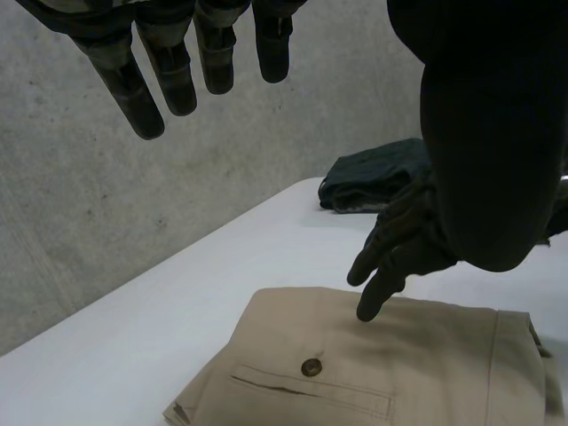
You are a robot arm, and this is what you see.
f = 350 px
depth of the point at (374, 79) ... 125 centimetres
deeper object, the button at (311, 366) vs the point at (35, 291) ... The point at (35, 291)
distance camera to the point at (90, 317) ... 58 centimetres
